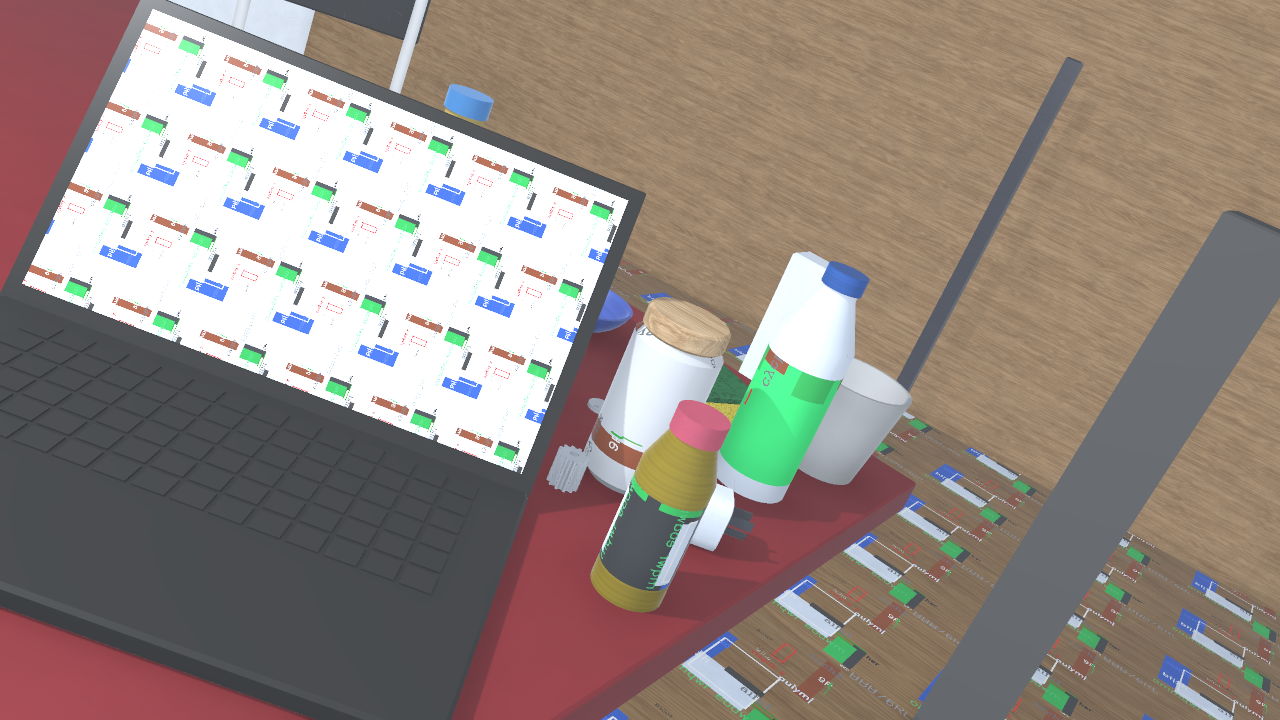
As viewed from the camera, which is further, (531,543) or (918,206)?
(918,206)

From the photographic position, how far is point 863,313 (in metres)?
3.556

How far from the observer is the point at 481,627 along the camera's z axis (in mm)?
506

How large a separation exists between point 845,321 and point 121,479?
450 mm

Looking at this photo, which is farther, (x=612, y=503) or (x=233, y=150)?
(x=612, y=503)

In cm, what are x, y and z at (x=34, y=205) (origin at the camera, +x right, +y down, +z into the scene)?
(-42.5, -10.8, 75.0)

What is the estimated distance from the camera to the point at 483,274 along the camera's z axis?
2.099ft

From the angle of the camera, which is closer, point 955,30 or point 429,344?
point 429,344

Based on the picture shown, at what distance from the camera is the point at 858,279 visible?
2.347 feet

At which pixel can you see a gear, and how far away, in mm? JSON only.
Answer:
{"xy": [568, 468], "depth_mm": 667}

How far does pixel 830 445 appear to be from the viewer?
82.3cm

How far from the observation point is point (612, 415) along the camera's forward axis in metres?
0.684

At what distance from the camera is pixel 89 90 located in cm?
100.8

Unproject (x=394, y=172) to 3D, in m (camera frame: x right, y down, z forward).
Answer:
(-0.147, -0.112, 0.640)

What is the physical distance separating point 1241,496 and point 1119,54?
1.352 meters

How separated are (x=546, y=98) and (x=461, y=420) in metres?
3.437

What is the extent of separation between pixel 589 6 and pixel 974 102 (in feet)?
4.521

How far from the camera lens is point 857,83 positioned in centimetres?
342.7
